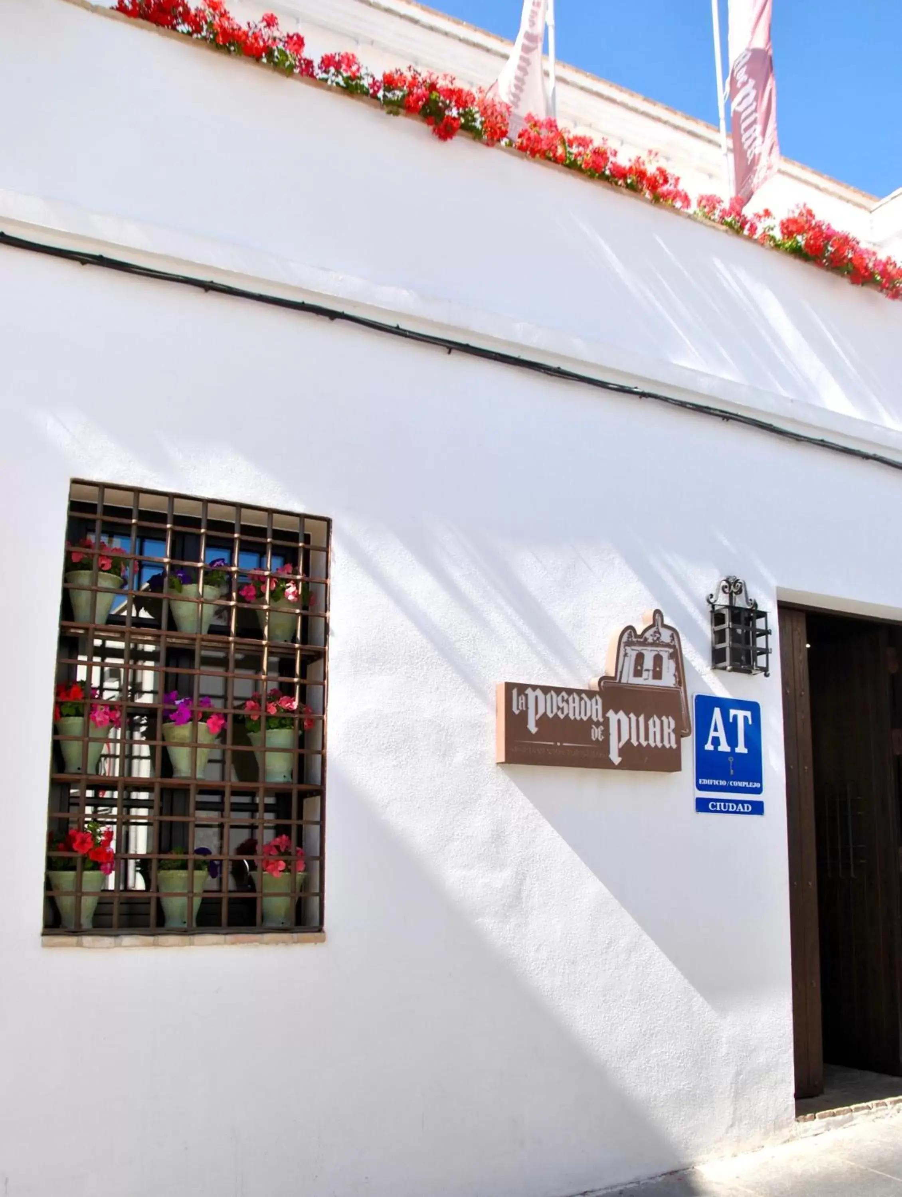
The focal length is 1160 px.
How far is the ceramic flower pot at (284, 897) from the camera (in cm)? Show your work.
Endpoints: (283, 873), (283, 928)
Physical span: about 21.0 cm
Apparent span = 928 - 873 = 55 px
Distance from the camera = focal length * physical span / apparent span = 1160 * 21.0 / 55 = 442.9 cm
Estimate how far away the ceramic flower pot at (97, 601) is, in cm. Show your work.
Endpoints: (66, 584), (122, 584)
Physical span: about 20.6 cm
Apparent span = 122 - 66 = 56 px
Distance from the camera = focal length * physical span / apparent span = 1160 * 20.6 / 56 = 426.7 cm
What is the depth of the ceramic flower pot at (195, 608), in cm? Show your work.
Endpoints: (168, 600), (218, 600)
Physical span: about 19.0 cm
Apparent span = 218 - 168 = 50 px
Distance from the camera = focal length * physical span / apparent span = 1160 * 19.0 / 50 = 440.8 cm
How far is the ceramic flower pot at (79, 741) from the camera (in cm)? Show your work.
Endpoints: (82, 717), (82, 773)
Physical span: about 20.1 cm
Apparent span = 773 - 717 = 56 px
Distance from the camera = focal length * physical span / apparent span = 1160 * 20.1 / 56 = 416.4 cm
